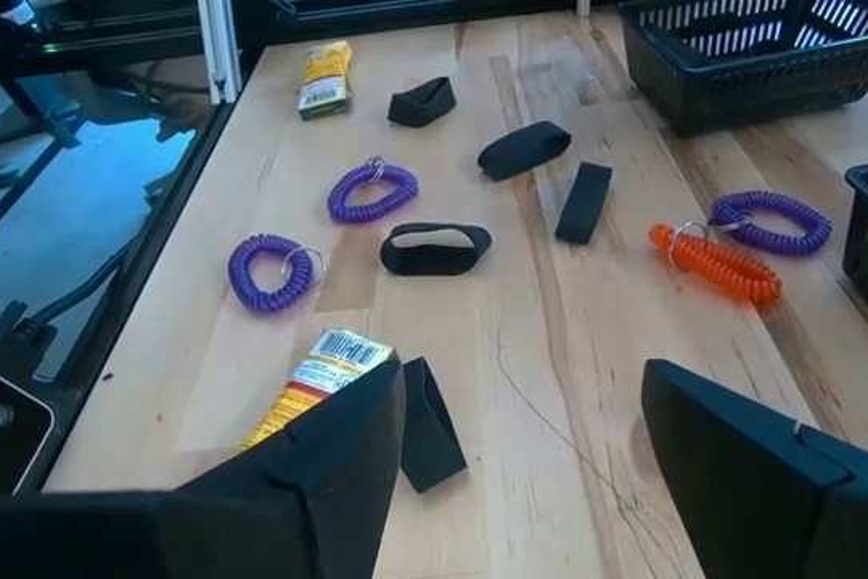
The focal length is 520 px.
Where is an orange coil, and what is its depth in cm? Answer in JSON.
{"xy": [722, 264], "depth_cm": 24.9}
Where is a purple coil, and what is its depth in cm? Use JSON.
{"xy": [733, 206], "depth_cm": 28.2}
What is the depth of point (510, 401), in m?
0.221
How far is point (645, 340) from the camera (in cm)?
23.6
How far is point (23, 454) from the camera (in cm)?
20.4
